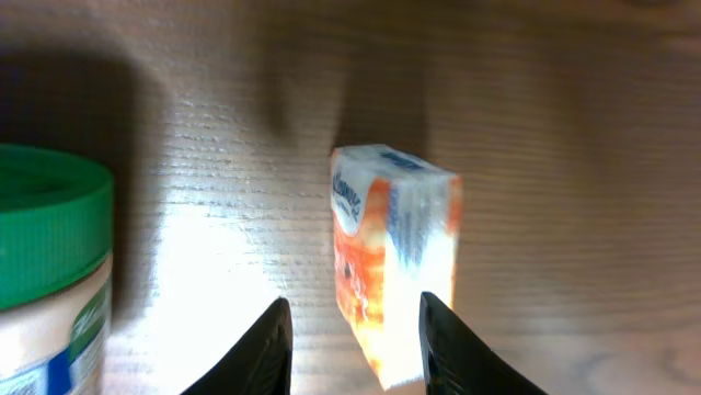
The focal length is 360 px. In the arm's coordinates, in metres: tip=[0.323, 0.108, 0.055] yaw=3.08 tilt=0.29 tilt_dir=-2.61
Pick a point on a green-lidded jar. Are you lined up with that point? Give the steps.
Green-lidded jar: at (57, 187)
Where the gripper would land: (311, 237)
Error right in the picture ≈ -0.075 m
Error up in the picture ≈ 0.034 m
Picture right, in the arm's axes = (cos(yaw), sin(yaw)) = (cos(3.08), sin(3.08)) = (-0.998, 0.062)
Picture up, in the arm's axes = (-sin(yaw), cos(yaw)) = (-0.062, -0.998)
Move = error right × picture right + error up × picture up = -0.075 × (-0.998, 0.062) + 0.034 × (-0.062, -0.998) = (0.073, -0.039) m
Goal = tip + move = (0.323, 0.108) + (0.073, -0.039) = (0.396, 0.069) m
Length of the move = √(0.073² + (-0.039)²) = 0.083 m
Lined up (within 0.02 m)? 0.083 ≥ 0.02, so no
